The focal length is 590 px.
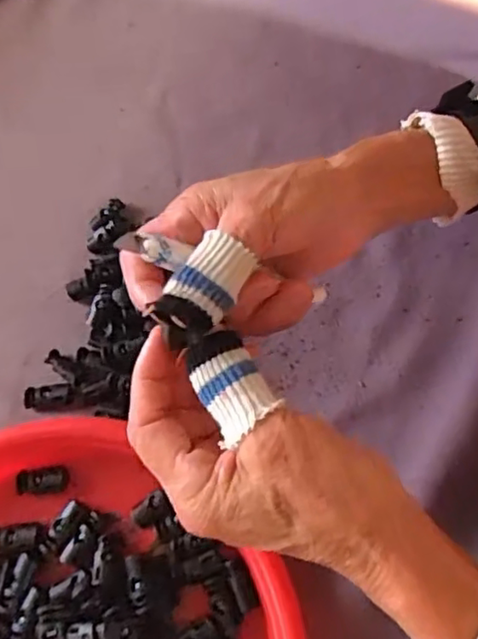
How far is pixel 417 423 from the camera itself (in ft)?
1.203

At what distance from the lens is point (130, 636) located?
34.6 centimetres

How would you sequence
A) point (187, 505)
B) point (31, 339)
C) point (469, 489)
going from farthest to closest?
point (31, 339)
point (469, 489)
point (187, 505)

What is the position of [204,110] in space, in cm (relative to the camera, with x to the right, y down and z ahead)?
(-2.6, -16.2, 43.7)

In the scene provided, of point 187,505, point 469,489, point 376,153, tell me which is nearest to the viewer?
point 187,505

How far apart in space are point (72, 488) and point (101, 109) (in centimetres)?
26.4

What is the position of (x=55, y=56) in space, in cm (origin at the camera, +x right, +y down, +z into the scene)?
(-14.7, -21.3, 46.3)

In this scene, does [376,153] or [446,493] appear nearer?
[376,153]

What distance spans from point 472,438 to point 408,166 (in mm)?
169

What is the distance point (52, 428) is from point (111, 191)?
163 mm

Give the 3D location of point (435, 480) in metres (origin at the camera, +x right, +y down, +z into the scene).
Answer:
(0.114, 0.088, 0.351)

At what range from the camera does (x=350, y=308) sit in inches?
15.40

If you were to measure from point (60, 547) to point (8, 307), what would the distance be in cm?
15.1

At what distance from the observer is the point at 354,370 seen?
38.3 cm

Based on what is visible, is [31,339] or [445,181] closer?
[445,181]

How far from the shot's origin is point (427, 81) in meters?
0.425

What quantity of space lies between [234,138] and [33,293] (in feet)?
0.579

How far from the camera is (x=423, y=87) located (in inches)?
16.71

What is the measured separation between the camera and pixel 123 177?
0.431m

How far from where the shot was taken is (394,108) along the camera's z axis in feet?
1.393

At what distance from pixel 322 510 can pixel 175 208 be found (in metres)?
0.143

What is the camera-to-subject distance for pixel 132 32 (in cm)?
45.9

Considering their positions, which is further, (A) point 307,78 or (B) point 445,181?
(A) point 307,78
